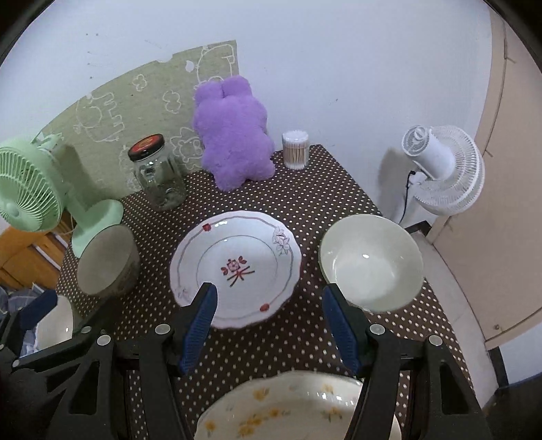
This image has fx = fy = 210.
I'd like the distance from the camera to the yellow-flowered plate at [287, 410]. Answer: Approx. 13.4 cm
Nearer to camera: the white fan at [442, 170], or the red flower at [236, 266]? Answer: The red flower
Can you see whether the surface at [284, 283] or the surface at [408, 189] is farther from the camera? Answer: The surface at [408, 189]
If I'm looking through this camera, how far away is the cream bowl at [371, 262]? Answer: Approx. 24.6 cm
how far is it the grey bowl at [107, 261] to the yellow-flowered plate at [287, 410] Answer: Approx. 33.2 cm
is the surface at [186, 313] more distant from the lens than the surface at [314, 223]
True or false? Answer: False
